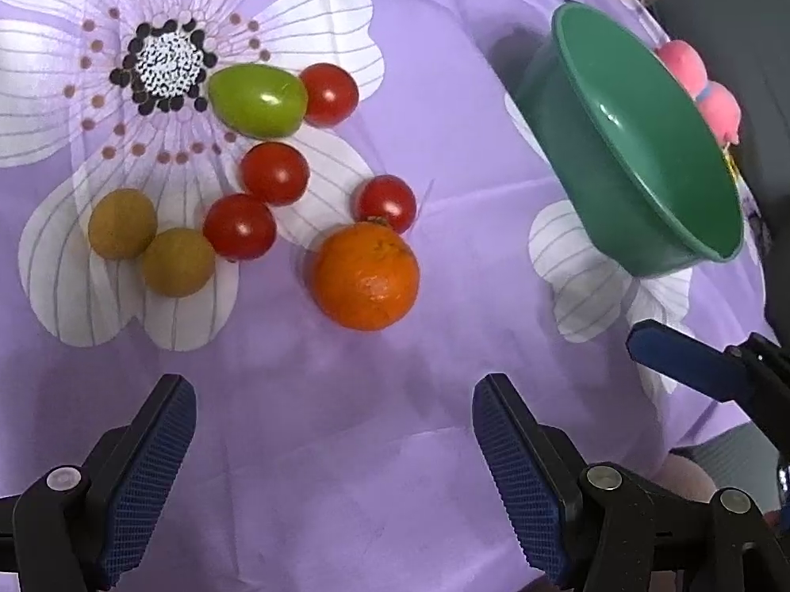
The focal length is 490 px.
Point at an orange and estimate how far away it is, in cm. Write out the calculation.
Position in the image: (366, 276)
Endpoints: (341, 229), (389, 325)
Apparent span = sqrt((389 - 341)**2 + (325 - 229)**2) = 107 px
Real span ~ 4.0 cm
Distance from the camera = focal length * real span / apparent span = 490 * 4.0 / 107 = 18.3 cm
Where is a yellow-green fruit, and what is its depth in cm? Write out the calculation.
Position in the image: (176, 265)
Endpoints: (154, 291), (202, 235)
Apparent span = sqrt((202 - 154)**2 + (291 - 235)**2) = 74 px
Real span ~ 2.7 cm
Distance from the camera = focal length * real span / apparent span = 490 * 2.7 / 74 = 17.9 cm
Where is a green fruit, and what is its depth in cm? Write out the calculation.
Position in the image: (260, 101)
Endpoints: (210, 101), (306, 101)
Apparent span = 306 - 210 = 96 px
Real span ~ 4.3 cm
Distance from the camera = focal length * real span / apparent span = 490 * 4.3 / 96 = 21.9 cm
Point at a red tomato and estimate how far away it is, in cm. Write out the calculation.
Position in the image: (273, 169)
Endpoints: (240, 173), (308, 173)
Apparent span = 308 - 240 = 68 px
Real span ~ 2.8 cm
Distance from the camera = focal length * real span / apparent span = 490 * 2.8 / 68 = 20.2 cm
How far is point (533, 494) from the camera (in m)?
0.077
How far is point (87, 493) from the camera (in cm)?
6.9
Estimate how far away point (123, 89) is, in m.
0.195
